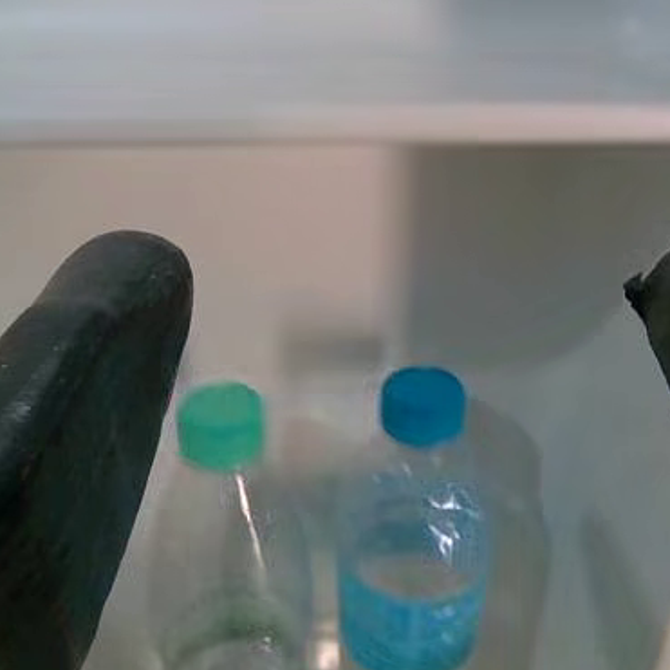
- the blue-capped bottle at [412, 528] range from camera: 0.254 m
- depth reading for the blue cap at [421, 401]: 0.236 m
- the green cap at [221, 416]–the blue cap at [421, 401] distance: 0.070 m
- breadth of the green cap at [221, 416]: 0.029 m
